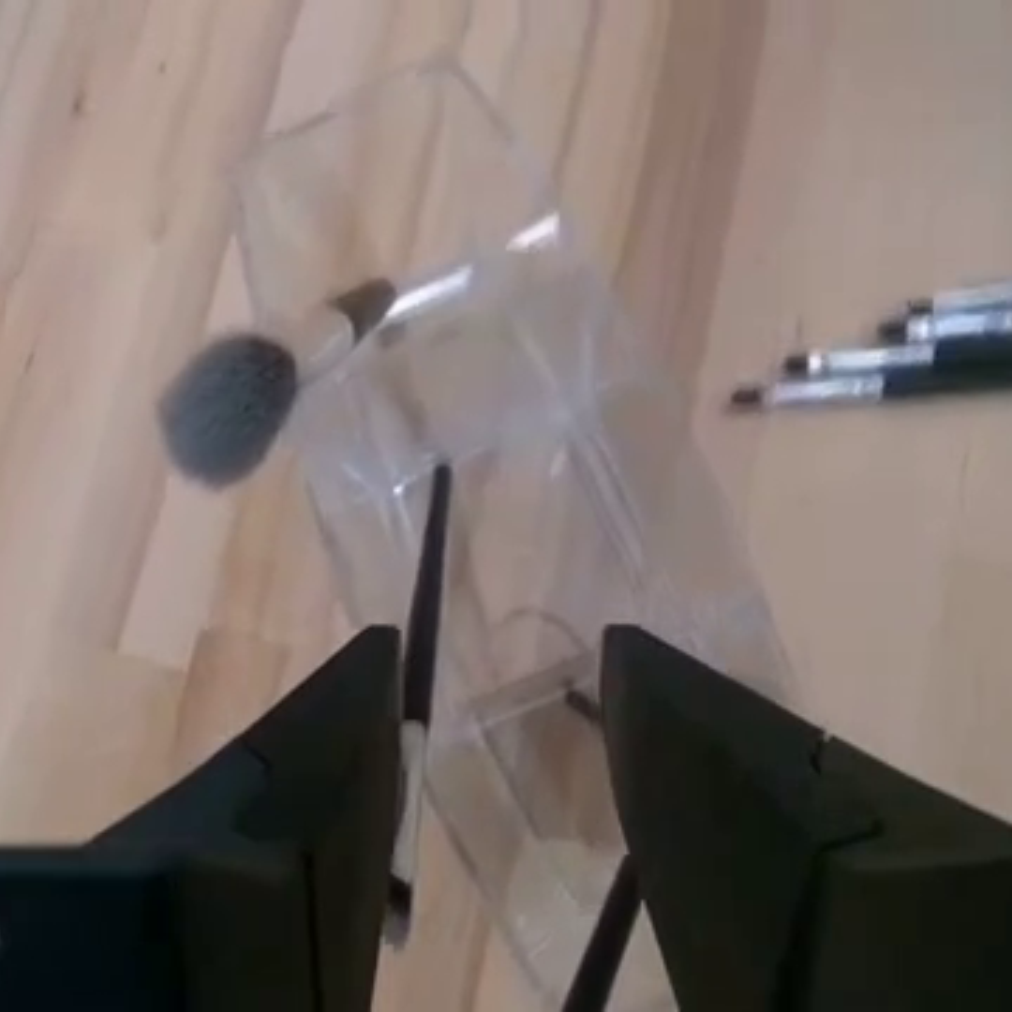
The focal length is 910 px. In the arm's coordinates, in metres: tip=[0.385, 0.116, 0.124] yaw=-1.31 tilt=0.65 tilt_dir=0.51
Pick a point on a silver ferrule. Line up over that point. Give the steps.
Silver ferrule: at (844, 389)
Going straight down, the gripper lands at: (561, 729)
Offset right in the picture ≈ 0.078 m
Offset up in the picture ≈ 0.085 m
Picture right, in the arm's axes = (cos(yaw), sin(yaw)) = (cos(-1.31), sin(-1.31)) = (0.258, -0.966)
Picture up, in the arm's axes = (-sin(yaw), cos(yaw)) = (0.966, 0.258)
Move = offset right × picture right + offset up × picture up = 0.078 × (0.258, -0.966) + 0.085 × (0.966, 0.258) = (0.102, -0.053) m
Goal = tip + move = (0.385, 0.116) + (0.102, -0.053) = (0.487, 0.063) m
Length of the move = √(0.102² + (-0.053)²) = 0.115 m
Lined up before the move (within 0.02 m)? 0.115 ≥ 0.02, so no
